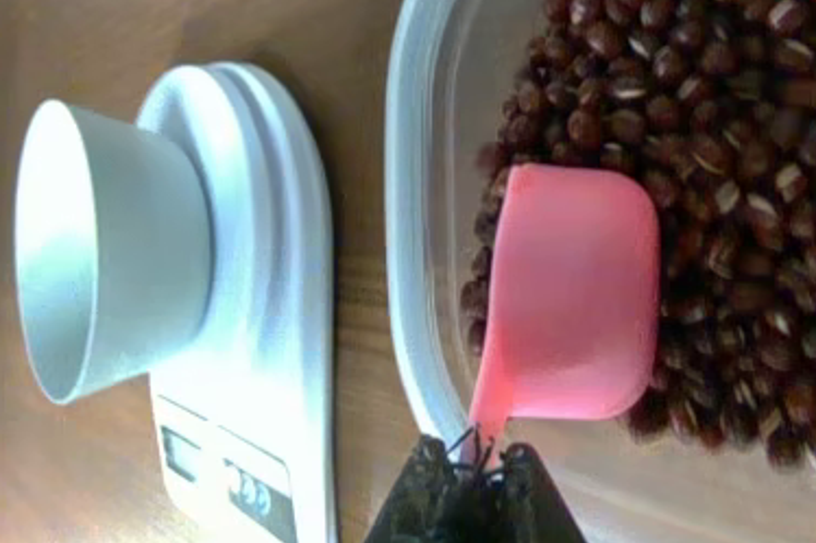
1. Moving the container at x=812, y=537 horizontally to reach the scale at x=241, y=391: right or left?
left
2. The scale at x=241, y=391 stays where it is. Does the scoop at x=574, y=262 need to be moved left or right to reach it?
left
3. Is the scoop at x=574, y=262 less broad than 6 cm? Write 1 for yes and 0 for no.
1
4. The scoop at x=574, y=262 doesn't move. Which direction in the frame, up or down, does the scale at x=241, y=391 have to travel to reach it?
up
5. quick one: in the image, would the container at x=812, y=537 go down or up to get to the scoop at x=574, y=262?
up
